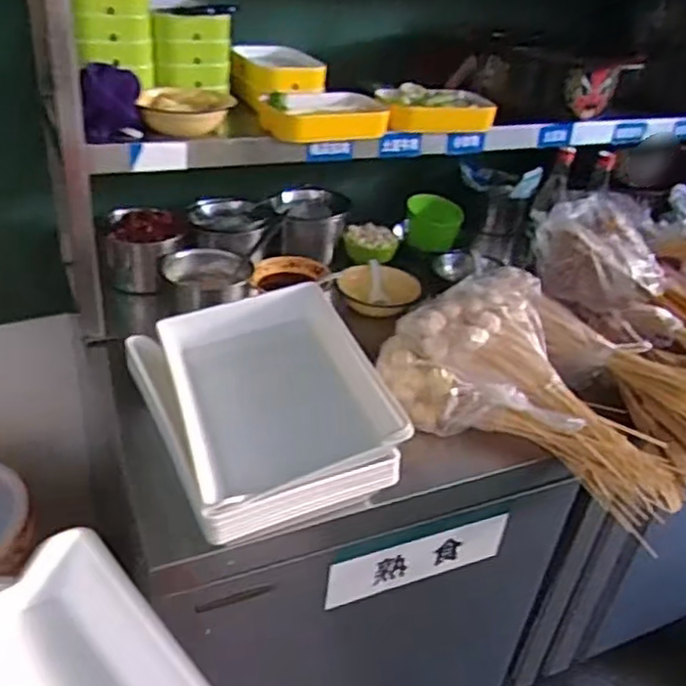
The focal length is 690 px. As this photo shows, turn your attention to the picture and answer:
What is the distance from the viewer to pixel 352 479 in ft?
2.63

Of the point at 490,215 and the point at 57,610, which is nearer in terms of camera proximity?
the point at 57,610

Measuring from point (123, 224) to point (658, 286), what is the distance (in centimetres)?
93.3

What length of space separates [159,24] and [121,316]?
524mm

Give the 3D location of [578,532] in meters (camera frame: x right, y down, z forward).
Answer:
(0.403, 0.323, 1.189)

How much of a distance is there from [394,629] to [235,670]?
13.08 inches

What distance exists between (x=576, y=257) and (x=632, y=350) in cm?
18.5

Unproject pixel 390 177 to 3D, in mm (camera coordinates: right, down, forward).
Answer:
(106, -373, 1562)

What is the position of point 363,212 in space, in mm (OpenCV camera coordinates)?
(45, -296, 1573)

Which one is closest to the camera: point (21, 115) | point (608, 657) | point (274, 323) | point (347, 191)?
point (274, 323)

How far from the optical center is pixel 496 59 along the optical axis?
127.8cm

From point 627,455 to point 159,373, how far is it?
0.61 metres

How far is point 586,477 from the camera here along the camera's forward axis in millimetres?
948

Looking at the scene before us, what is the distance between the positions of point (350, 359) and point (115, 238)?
1.972 ft

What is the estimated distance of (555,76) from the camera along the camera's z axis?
4.121 ft

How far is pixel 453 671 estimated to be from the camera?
1.43 metres

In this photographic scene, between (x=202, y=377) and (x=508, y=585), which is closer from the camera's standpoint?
(x=202, y=377)

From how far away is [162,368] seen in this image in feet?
2.91

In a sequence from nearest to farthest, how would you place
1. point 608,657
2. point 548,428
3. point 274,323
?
point 548,428 < point 274,323 < point 608,657

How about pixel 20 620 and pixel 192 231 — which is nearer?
pixel 20 620

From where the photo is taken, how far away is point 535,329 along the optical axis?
1037 millimetres

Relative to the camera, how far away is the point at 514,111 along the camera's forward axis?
131.4cm

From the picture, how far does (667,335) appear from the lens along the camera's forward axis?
1.21 metres
